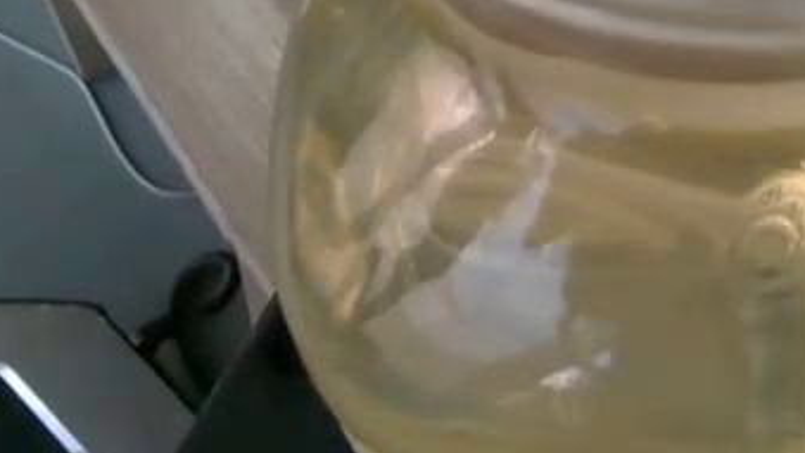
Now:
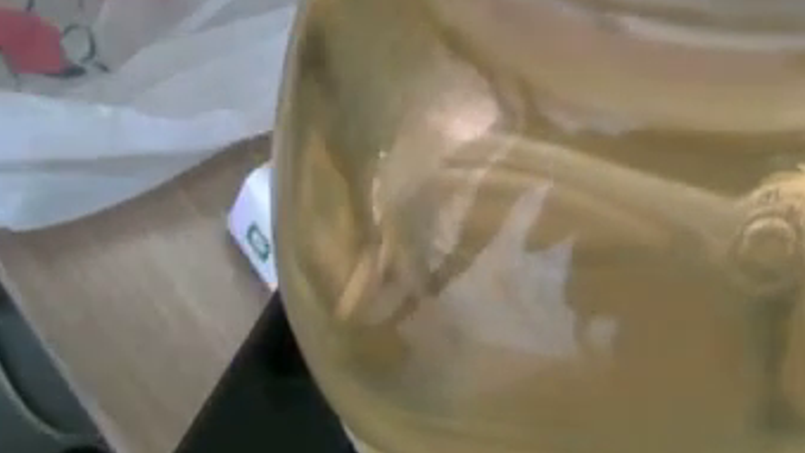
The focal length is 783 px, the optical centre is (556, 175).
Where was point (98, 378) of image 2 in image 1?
out of view
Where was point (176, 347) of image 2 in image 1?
out of view
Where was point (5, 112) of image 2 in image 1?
out of view
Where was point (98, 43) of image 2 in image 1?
out of view
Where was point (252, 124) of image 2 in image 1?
out of view
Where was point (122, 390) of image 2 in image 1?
out of view
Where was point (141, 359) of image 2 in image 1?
out of view
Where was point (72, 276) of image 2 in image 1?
out of view
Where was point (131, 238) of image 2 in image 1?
out of view
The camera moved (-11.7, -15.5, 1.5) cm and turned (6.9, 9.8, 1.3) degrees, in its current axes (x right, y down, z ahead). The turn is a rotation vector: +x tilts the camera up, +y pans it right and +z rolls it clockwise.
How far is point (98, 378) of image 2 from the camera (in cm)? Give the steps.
Match in image 1: out of view, so can't triangulate
Estimated depth ≈ 36.0 cm
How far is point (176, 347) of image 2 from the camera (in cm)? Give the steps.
Match in image 1: out of view, so can't triangulate
Estimated depth ≈ 37.7 cm
